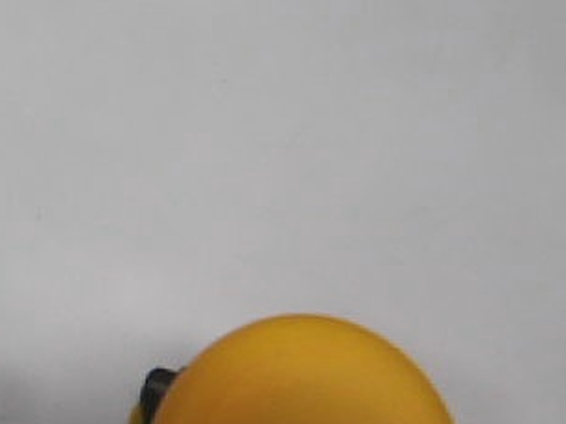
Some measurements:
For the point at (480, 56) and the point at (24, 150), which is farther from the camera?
The point at (480, 56) is the farther one.
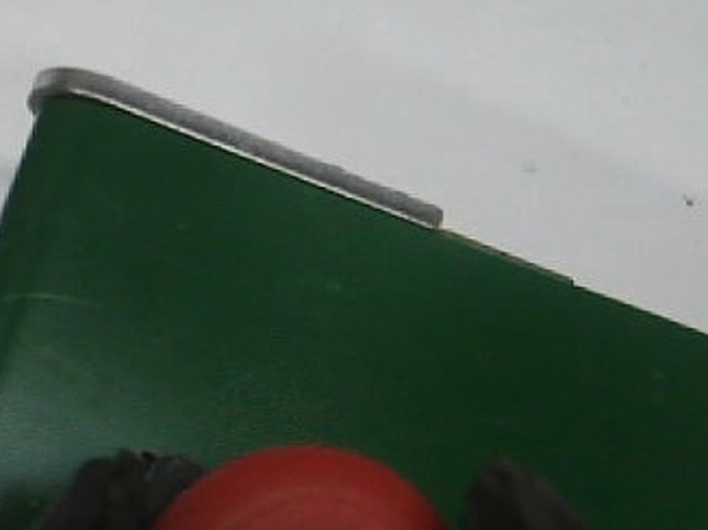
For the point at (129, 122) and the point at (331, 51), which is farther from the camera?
The point at (331, 51) is the farther one.
